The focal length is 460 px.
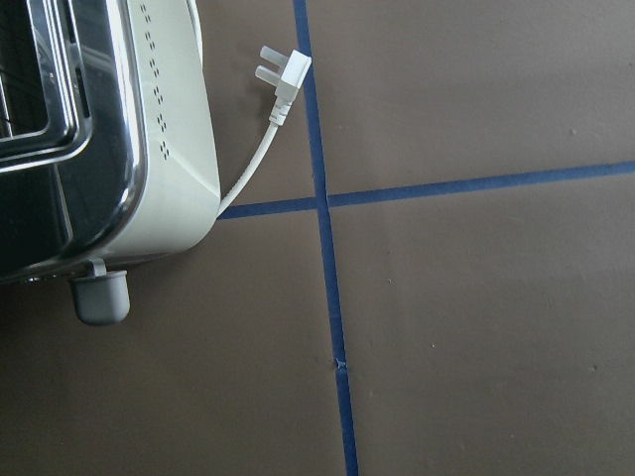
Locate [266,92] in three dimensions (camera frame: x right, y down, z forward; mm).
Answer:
(-41, -119, 370)

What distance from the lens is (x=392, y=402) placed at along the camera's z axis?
37.6 centimetres

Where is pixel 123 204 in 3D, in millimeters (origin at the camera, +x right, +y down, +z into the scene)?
(-82, -15, 195)

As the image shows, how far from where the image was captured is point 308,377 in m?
0.376

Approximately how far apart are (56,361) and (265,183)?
8.81 inches

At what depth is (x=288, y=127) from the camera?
37.2cm

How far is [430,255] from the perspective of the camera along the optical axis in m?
0.374

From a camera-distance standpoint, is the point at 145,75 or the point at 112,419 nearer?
the point at 145,75

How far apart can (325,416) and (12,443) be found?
259 mm

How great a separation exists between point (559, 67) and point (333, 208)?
21.3 centimetres

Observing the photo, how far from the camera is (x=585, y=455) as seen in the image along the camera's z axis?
376mm

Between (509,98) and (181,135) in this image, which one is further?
(509,98)

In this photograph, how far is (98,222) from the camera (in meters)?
0.193

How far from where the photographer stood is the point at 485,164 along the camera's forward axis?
0.371 m

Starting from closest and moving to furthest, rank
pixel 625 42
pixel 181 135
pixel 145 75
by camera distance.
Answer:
pixel 145 75 → pixel 181 135 → pixel 625 42

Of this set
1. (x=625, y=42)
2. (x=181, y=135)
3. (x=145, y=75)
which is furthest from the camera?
(x=625, y=42)

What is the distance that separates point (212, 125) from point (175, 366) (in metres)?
0.198

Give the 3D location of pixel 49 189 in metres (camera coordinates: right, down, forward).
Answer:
(-0.110, -0.021, 0.188)

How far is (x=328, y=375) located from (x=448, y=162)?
19.8 centimetres

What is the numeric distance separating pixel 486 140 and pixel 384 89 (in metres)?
0.092

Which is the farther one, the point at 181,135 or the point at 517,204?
the point at 517,204

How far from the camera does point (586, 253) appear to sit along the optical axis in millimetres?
373

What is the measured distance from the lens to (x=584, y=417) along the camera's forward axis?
0.376m
